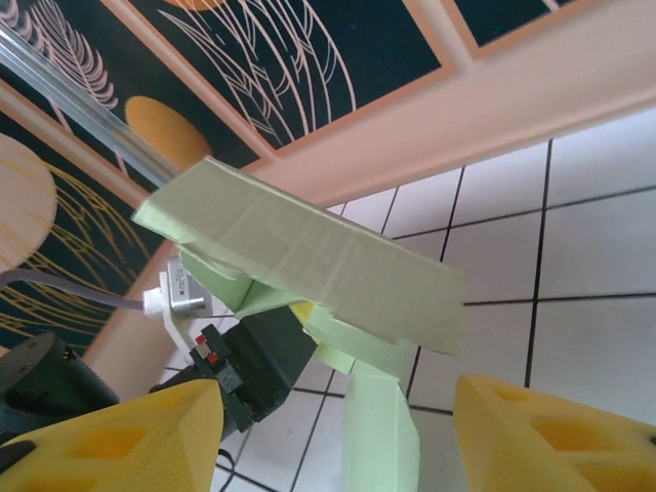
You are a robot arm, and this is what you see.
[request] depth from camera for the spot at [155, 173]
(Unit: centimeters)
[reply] 79.7 cm.
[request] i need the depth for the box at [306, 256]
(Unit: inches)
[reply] 4.6 in.
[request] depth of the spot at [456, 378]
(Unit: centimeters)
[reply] 33.5 cm.
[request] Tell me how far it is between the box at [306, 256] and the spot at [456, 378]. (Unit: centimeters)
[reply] 26.8 cm.
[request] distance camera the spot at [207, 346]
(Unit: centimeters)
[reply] 25.5 cm.
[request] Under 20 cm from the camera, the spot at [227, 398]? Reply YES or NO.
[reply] NO.
